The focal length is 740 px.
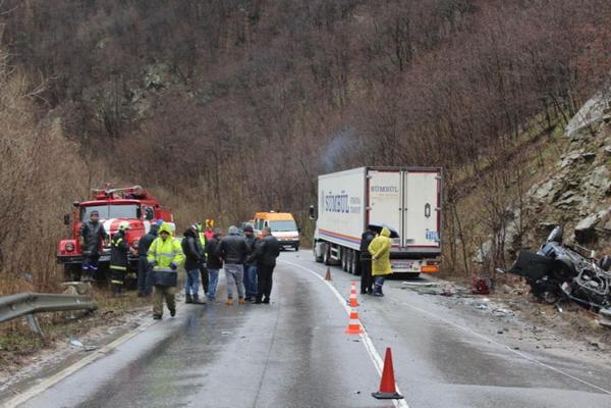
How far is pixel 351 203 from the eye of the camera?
1007 inches

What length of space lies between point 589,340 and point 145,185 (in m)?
70.4

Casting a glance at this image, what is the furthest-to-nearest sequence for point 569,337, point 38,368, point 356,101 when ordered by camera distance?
point 356,101 > point 569,337 > point 38,368

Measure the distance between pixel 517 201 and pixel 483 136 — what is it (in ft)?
28.0

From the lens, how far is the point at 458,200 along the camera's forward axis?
33.5m

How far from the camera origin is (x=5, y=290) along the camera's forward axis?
14.2m

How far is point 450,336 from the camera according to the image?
12.6 metres

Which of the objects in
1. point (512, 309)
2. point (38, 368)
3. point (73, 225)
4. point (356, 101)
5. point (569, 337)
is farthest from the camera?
point (356, 101)

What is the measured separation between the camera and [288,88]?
76.7m

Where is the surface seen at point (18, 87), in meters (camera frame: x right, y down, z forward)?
(-7.51, -3.05, 19.42)

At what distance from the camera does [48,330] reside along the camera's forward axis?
12562 mm

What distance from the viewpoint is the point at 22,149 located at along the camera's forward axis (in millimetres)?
16766

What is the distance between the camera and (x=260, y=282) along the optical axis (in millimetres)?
16938

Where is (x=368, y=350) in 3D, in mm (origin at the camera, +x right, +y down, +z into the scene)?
(914, 2133, 10828)

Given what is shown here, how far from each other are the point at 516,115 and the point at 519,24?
13.6ft

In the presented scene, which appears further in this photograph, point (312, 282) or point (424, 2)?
point (424, 2)

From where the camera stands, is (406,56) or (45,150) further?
(406,56)

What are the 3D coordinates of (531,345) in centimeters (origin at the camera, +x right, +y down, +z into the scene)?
(377, 235, 1238)

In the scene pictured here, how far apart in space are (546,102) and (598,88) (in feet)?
35.9

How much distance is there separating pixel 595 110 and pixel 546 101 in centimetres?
998

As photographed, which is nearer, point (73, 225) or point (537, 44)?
point (73, 225)

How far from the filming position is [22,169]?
16.6m

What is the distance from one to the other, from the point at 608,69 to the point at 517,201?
16.8ft
